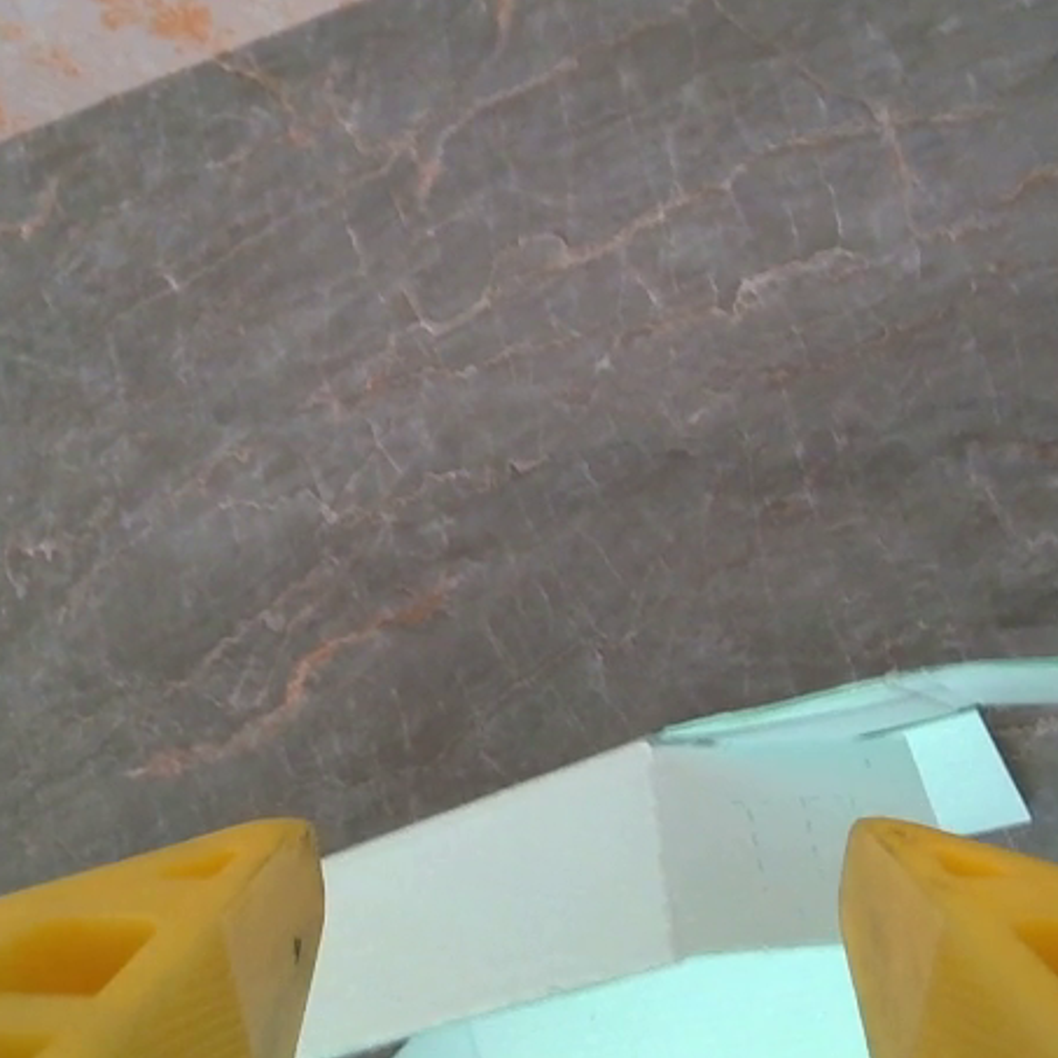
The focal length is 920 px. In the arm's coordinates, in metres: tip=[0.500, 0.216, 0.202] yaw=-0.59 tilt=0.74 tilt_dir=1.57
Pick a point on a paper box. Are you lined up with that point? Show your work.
Paper box: pixel (622, 916)
Spot straight below the gripper: (877, 724)
Offset right in the picture: about -0.017 m
Offset up in the picture: about -0.020 m
Picture right, in the arm's axes = (cos(yaw), sin(yaw)) = (cos(-0.59), sin(-0.59)) = (0.831, -0.556)
Picture up, in the arm's axes = (-sin(yaw), cos(yaw)) = (0.556, 0.831)
Move = offset right * picture right + offset up * picture up = -0.017 * (0.831, -0.556) + (-0.020) * (0.556, 0.831) = (-0.025, -0.007) m
Target = tip + move = (0.500, 0.216) + (-0.025, -0.007) = (0.475, 0.209) m
Distance to move = sqrt((-0.025)^2 + (-0.007)^2) = 0.026 m
Lined up (within 0.02 m)? 0.026 >= 0.02, so no
